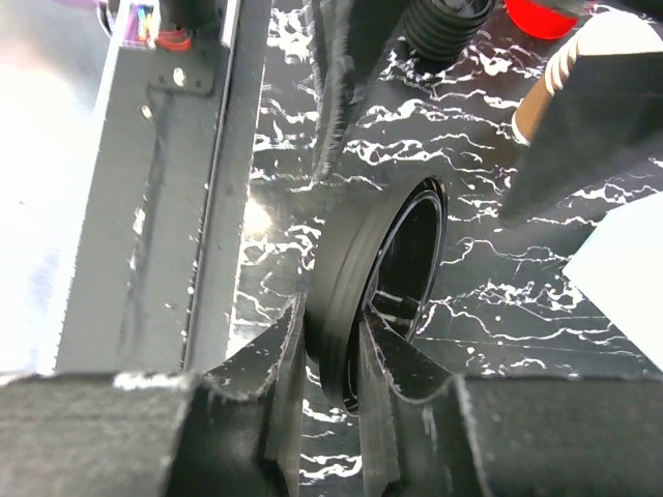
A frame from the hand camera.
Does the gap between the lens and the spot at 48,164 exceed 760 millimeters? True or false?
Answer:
false
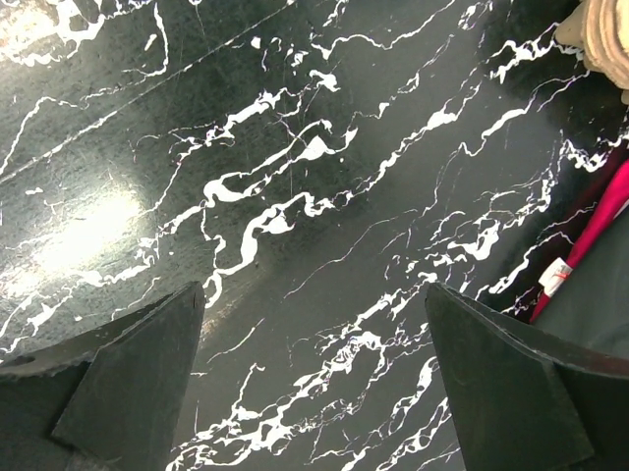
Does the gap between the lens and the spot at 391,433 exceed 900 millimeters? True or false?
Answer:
false
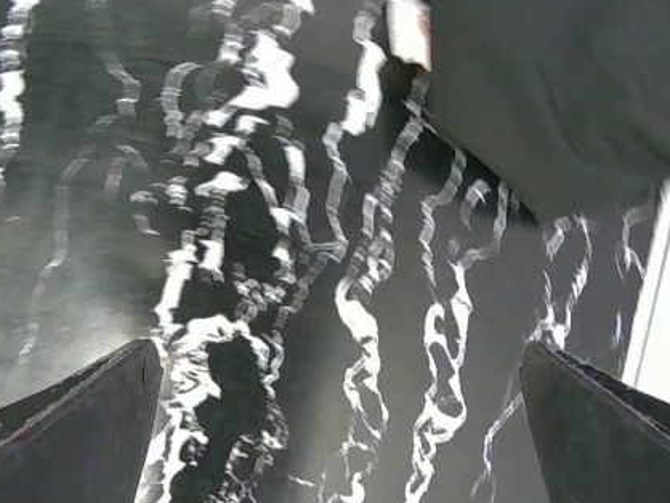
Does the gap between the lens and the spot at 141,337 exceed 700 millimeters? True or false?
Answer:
false
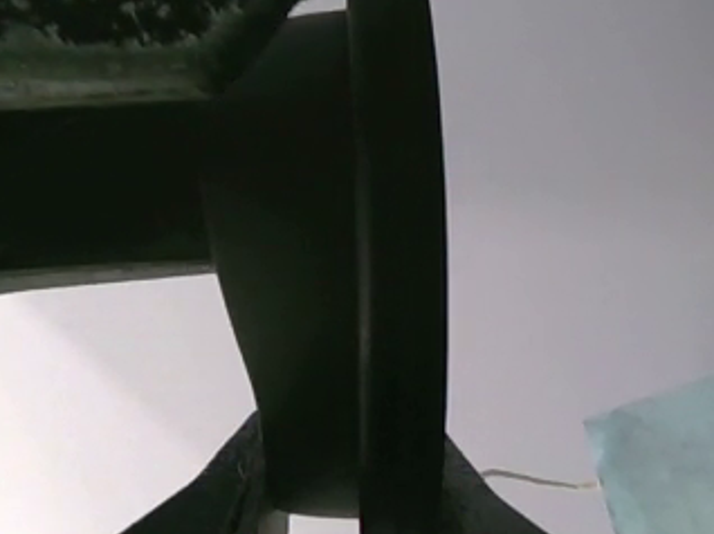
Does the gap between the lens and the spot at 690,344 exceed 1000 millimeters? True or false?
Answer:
false
